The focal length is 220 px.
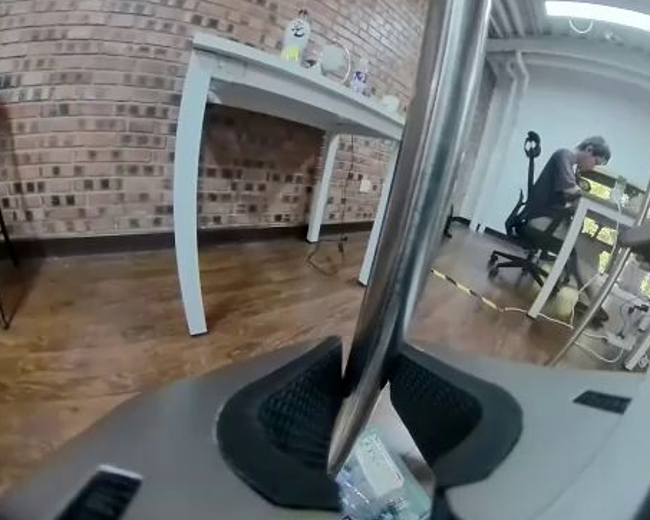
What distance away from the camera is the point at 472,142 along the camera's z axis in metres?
2.252

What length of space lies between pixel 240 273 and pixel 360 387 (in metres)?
0.954

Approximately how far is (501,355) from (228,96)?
140.2cm

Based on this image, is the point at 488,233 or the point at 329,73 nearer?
the point at 329,73

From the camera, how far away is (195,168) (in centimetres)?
43.2

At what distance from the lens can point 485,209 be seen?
2.421 meters

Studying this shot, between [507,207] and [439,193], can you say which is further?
[507,207]

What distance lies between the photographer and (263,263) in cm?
107.9

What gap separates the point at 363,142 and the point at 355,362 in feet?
4.948

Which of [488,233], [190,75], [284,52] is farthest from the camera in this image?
[488,233]

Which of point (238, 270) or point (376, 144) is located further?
point (376, 144)

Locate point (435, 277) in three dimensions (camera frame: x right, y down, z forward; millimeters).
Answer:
(669, 126, 1223)

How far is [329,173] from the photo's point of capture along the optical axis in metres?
1.192

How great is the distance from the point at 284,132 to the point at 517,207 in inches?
71.09

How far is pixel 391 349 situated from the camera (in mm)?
87

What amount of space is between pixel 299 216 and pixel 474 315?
44.81 inches

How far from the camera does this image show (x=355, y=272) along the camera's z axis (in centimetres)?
115.5

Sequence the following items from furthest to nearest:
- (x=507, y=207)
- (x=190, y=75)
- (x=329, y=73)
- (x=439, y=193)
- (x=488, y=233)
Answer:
(x=488, y=233), (x=507, y=207), (x=329, y=73), (x=190, y=75), (x=439, y=193)

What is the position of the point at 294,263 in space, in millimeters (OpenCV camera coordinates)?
(-156, 19, 1133)

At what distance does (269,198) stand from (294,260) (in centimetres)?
37.2

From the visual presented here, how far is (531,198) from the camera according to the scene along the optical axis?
1093 mm

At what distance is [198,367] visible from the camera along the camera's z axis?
0.552 metres

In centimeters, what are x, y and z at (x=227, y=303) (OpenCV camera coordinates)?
(-35.8, 16.5, 79.1)
